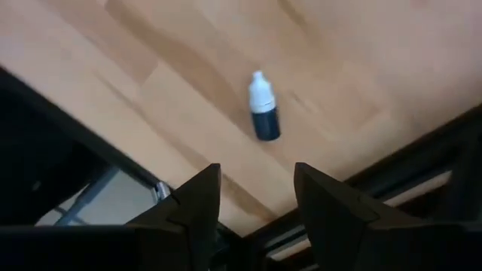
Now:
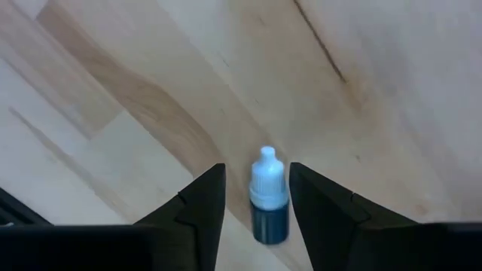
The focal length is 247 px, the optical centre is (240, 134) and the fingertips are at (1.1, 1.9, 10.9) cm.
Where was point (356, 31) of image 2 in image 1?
out of view
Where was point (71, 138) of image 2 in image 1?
[130, 87]
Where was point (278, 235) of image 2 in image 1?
[274, 132]
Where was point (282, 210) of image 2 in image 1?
[273, 112]
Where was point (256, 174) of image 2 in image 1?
[251, 91]
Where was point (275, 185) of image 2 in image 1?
[265, 96]
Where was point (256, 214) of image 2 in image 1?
[256, 117]
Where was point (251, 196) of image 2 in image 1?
[247, 106]
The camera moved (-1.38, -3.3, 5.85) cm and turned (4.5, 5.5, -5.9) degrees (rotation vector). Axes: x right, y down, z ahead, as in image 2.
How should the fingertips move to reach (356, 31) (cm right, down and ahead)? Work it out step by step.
Match in image 1: out of view, so can't triangulate
Depth by eye ≈ 9.0 cm
Right of the camera = (x - centre x) · depth / focal length = (356 - 240) · 9.0 / 247 = 4.2 cm
Down from the camera = (y - centre y) · depth / focal length = (31 - 134) · 9.0 / 247 = -3.8 cm
Offset = (right, down, depth) - fingertips = (4.2, -3.8, 9.0) - (1.1, 1.9, 10.9) = (3.1, -5.7, -1.9) cm
If I closed now, would that point be between the fingertips? no
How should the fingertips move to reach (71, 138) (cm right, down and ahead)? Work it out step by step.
Match in image 1: (130, 87)
Lens distortion: small
With the camera's turn undone = (130, 87) rotated by (-4.5, -5.5, 5.9) degrees = (107, 92)
Parallax in y = 92 - 138 = -46 px
Pixels from centre = 92 - 134 = -42 px
Depth = (focal length · move down - pixels from centre · move ahead) / parallax = (247 · (-3.3) - (-42) · 5.85) / (-46) = (-815.1 - (-245.7)) / (-46) = -569.4 / (-46) = 12.4 cm
Right of the camera = (x - centre x) · depth / focal length = (71 - 240) · 12.4 / 247 = -8.5 cm
Down from the camera = (y - centre y) · depth / focal length = (138 - 134) · 12.4 / 247 = 0.2 cm
Offset = (right, down, depth) - fingertips = (-8.5, 0.2, 12.4) - (1.1, 1.9, 10.9) = (-9.6, -1.7, 1.5) cm
If I closed now, would that point be between the fingertips? no
